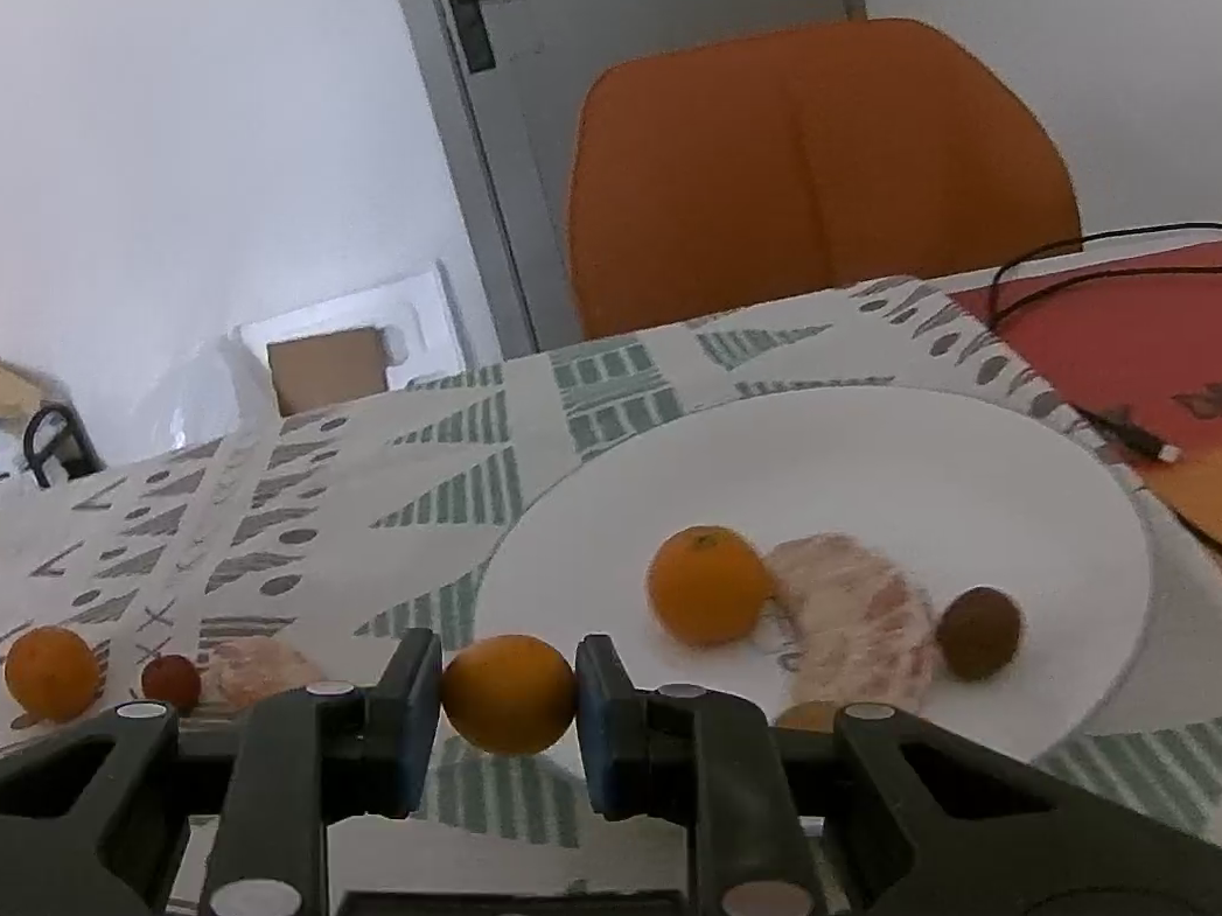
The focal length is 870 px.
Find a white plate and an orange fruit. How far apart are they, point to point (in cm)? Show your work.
White plate: at (895, 445), depth ≈ 29.7 cm
Orange fruit: at (507, 692), depth ≈ 11.9 cm
Offset across the image ≈ 14.4 cm
Depth offset = 29.7 − 11.9 = 17.8 cm
Straight-line distance = √(offset across the image² + depth offset²) = √(14.4² + 17.8²) = 22.9 cm
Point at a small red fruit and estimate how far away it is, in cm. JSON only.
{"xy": [168, 679], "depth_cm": 30.8}
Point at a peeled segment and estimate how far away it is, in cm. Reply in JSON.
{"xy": [858, 612], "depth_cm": 23.6}
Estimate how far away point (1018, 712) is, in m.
0.184
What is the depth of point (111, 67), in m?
1.538
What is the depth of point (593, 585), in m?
0.287
